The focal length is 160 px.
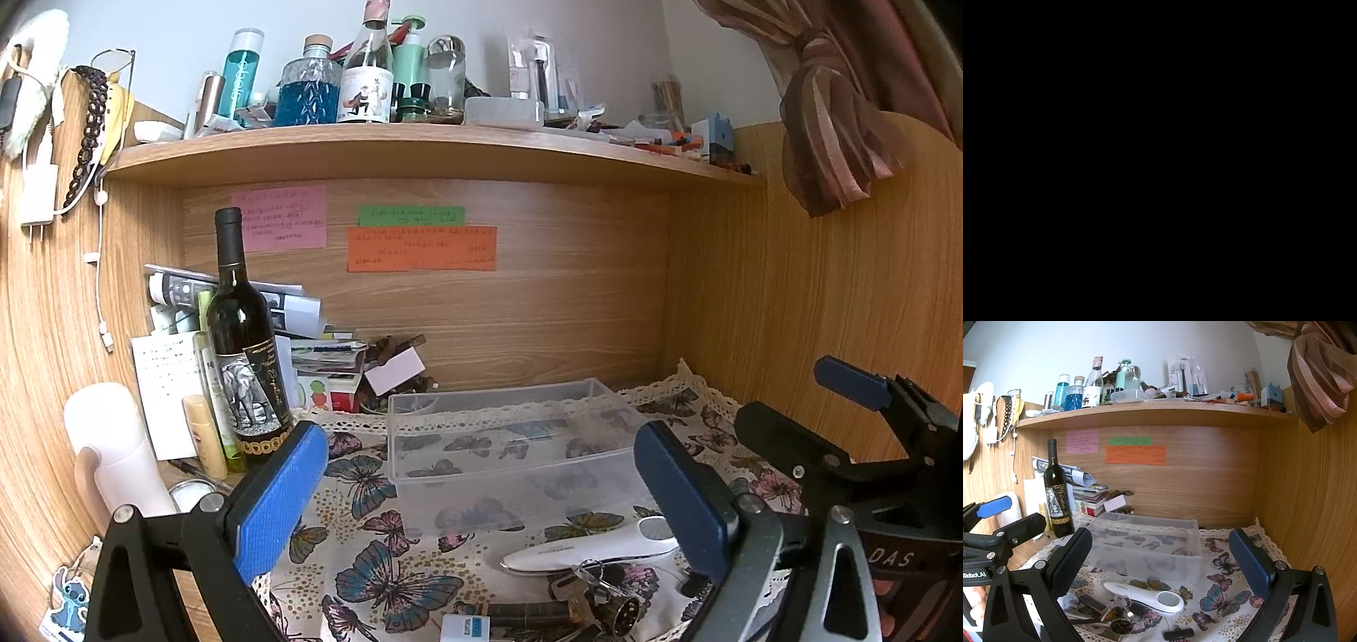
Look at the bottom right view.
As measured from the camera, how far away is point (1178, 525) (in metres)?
0.41

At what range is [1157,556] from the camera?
0.27 m

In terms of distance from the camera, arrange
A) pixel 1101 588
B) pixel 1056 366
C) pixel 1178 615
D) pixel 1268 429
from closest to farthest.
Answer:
pixel 1178 615, pixel 1101 588, pixel 1268 429, pixel 1056 366

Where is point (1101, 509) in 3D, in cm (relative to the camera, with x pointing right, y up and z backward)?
(-18.5, -8.8, -49.4)

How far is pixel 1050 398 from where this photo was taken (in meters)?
0.36

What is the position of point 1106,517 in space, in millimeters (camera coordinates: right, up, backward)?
(-153, -101, -436)

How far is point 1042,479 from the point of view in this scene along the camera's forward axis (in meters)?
0.43

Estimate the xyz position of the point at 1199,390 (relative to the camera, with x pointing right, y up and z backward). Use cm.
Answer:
(11.8, 27.3, -42.8)

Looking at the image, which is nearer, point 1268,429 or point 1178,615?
point 1178,615

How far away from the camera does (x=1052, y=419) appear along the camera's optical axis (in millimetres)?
315

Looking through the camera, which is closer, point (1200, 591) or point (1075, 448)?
point (1200, 591)

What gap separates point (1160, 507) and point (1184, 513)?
84 mm

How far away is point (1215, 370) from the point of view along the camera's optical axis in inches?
17.66

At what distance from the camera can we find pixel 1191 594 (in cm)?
24.3

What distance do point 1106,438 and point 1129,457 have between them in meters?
0.11

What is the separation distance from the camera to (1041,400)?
547 mm

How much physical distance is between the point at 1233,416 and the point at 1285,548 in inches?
12.77

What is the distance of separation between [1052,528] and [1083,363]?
64.6 cm

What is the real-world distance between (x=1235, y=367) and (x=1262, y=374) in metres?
0.11

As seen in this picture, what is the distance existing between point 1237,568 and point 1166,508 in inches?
12.07

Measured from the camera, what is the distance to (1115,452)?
1.741 feet

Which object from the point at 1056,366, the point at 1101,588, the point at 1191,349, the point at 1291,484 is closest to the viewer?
the point at 1101,588

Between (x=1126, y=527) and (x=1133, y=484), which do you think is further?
(x=1133, y=484)
